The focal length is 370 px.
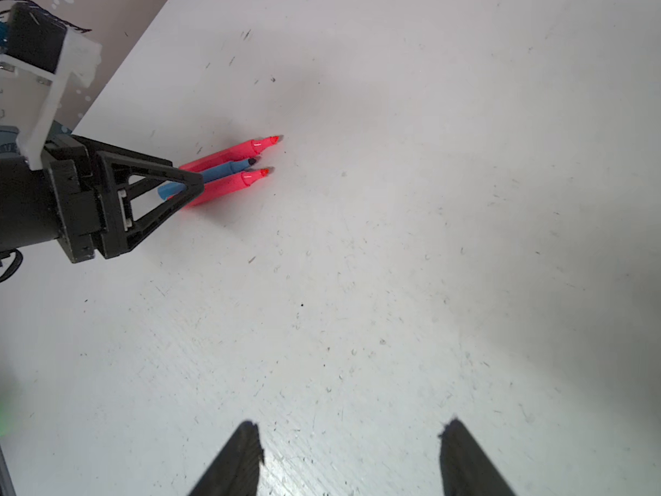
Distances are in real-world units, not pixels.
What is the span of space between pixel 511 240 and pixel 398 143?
116 mm

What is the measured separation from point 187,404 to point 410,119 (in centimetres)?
28.3

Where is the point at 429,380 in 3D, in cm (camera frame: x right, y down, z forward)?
(6.2, 7.7, 23.0)

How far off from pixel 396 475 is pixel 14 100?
1.056 feet

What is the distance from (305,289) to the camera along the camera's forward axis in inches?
11.51

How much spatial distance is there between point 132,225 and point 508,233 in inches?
10.55

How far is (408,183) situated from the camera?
280 millimetres

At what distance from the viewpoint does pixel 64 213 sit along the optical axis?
24.5cm

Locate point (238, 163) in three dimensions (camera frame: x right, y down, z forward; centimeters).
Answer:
(-8.8, -7.8, 35.9)

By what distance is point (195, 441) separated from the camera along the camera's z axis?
294 mm

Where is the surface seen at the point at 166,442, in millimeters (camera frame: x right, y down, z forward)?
(-129, 143, 307)

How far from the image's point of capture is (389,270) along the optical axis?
265mm

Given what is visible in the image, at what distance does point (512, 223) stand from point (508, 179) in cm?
3.1

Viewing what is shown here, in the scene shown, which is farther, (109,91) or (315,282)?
(109,91)

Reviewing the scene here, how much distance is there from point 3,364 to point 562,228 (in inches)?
22.47

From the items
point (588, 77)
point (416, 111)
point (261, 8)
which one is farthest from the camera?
point (261, 8)

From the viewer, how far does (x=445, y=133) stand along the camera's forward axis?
279mm

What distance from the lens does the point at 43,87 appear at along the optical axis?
0.24 m

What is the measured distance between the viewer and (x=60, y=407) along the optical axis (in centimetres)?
37.6

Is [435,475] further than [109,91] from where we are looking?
No

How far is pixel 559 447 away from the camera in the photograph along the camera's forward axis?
0.628 feet

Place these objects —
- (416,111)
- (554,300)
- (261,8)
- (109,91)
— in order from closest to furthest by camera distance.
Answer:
(554,300), (416,111), (261,8), (109,91)

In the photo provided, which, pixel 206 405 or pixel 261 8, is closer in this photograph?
pixel 206 405
